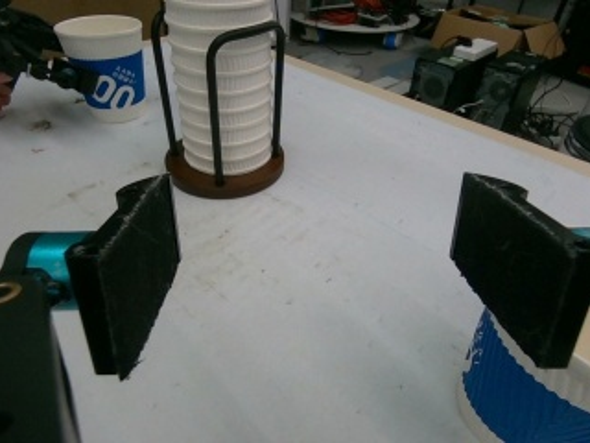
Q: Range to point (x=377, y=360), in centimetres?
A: Roughly 22.2 centimetres from the viewpoint.
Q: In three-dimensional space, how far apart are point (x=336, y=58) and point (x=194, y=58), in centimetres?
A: Roughly 253.2 centimetres in a straight line.
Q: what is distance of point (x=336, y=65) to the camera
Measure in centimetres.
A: The depth is 247.5 centimetres.
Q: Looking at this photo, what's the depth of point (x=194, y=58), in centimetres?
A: Looks like 27.6 centimetres.
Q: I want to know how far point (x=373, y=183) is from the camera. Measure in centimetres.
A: About 35.7 centimetres from the camera.
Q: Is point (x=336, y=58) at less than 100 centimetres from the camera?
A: no
